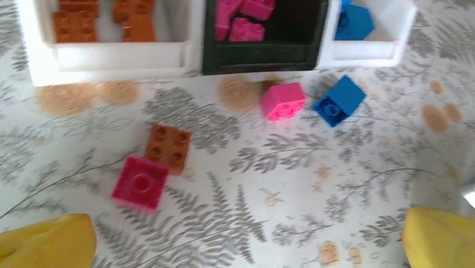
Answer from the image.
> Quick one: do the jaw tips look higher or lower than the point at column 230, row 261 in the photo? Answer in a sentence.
In the photo, the jaw tips appear higher than the point at column 230, row 261.
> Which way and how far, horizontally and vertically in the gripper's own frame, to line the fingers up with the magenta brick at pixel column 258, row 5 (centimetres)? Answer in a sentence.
To center the magenta brick at pixel column 258, row 5 on the tool axis, the gripper moves 1.4 cm to the right and 3.1 cm up.
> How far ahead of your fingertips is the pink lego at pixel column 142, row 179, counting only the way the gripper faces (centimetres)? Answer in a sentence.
Counting only the direction the gripper points, the pink lego at pixel column 142, row 179 is ahead of the jaw tips by 10.5 cm.
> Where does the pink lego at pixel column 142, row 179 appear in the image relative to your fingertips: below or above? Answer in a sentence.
In the image, the pink lego at pixel column 142, row 179 is above the fingertips.
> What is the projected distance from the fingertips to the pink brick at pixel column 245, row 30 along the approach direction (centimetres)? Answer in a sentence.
In the pointing direction, the distance still to close between the jaws and the pink brick at pixel column 245, row 30 is 24.3 cm.
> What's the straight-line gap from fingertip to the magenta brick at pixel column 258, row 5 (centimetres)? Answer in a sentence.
The distance from the fingertips to the magenta brick at pixel column 258, row 5 is 27.6 cm.
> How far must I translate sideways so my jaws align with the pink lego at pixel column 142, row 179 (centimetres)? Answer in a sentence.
The side-to-side move that centers the gripper on the pink lego at pixel column 142, row 179 is 7.2 cm to the left.
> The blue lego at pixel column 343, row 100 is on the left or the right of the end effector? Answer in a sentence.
Aligning the TCP with the blue lego at pixel column 343, row 100 requires a shift to the right.
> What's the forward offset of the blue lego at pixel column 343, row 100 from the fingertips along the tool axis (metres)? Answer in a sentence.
The along-axis distance from the fingertips to the blue lego at pixel column 343, row 100 works out to 0.208 m.
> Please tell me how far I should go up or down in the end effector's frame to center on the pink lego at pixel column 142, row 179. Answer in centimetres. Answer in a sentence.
For the arm to point straight at the pink lego at pixel column 142, row 179, its up/down shift in the gripper's own frame is 6.5 cm down.
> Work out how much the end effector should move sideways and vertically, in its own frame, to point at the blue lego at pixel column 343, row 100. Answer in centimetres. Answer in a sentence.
In the end effector's frame, pointing the fingers straight at the blue lego at pixel column 343, row 100 calls for a shift of 9.6 cm to the right and 4.9 cm down.
